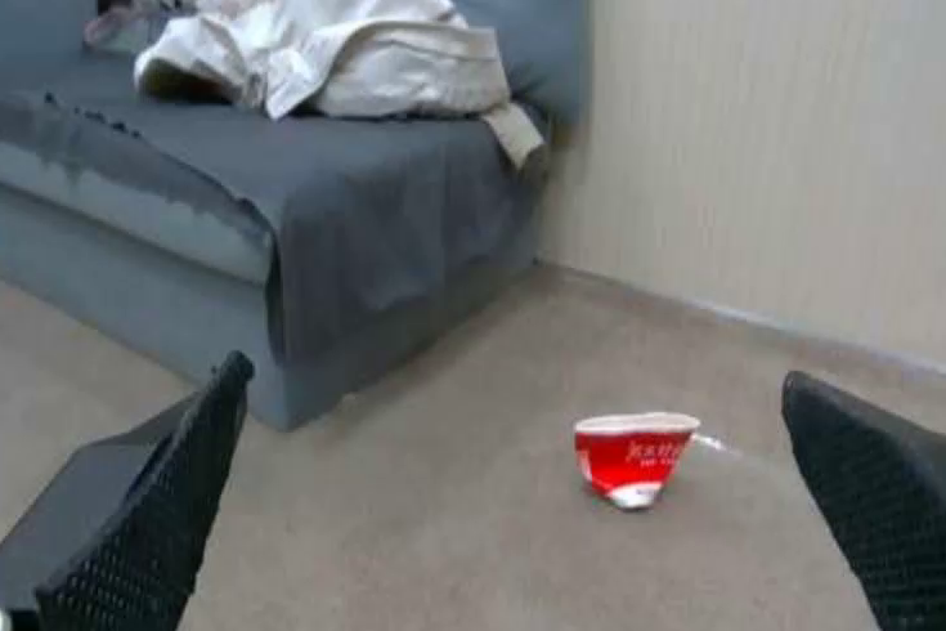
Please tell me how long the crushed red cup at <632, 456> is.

12.7 cm

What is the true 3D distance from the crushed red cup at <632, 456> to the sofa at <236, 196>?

54.2 cm

